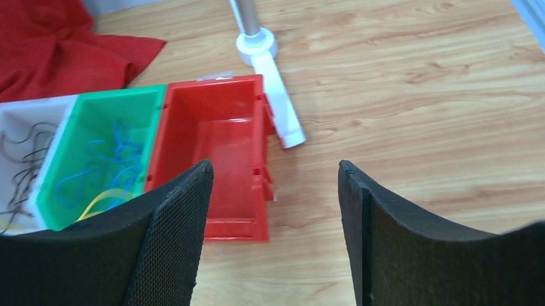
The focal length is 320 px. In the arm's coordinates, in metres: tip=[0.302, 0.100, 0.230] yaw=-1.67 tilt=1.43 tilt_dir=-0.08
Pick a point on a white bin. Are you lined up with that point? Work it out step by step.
White bin: pixel (32, 118)
Spot straight below the gripper: (318, 255)
Offset right in the picture ~ -0.370 m
Offset up in the picture ~ 0.170 m
Picture right, in the arm's axes = (cos(yaw), sin(yaw)) = (cos(-1.67), sin(-1.67)) = (-0.099, -0.995)
Picture up, in the arm's axes = (-sin(yaw), cos(yaw)) = (0.995, -0.099)
Move = offset right * picture right + offset up * picture up = -0.370 * (-0.099, -0.995) + 0.170 * (0.995, -0.099) = (0.206, 0.351) m
Target = tip + move = (0.302, 0.100) + (0.206, 0.351) = (0.508, 0.451) m
Distance to move = sqrt(0.206**2 + 0.351**2) = 0.407 m
Lined up (within 0.02 m)? 0.407 >= 0.02, so no
